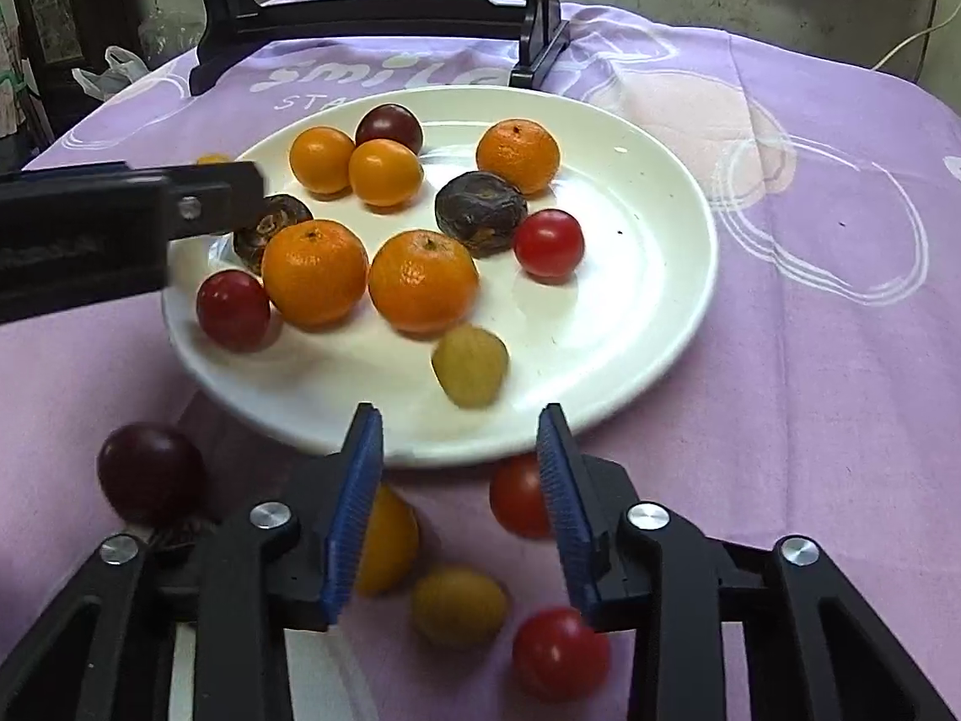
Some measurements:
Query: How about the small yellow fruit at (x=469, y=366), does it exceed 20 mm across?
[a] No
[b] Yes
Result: [b] Yes
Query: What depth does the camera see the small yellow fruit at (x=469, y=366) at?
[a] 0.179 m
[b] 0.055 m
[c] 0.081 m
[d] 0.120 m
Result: [a] 0.179 m
